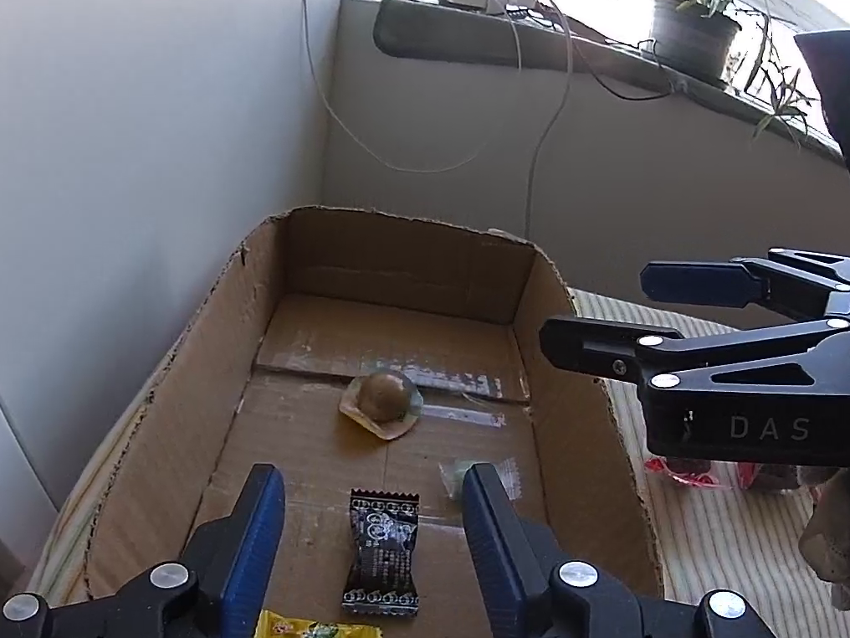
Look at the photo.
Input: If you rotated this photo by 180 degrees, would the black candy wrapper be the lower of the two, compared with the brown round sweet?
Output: no
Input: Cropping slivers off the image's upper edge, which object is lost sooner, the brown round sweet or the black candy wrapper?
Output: the brown round sweet
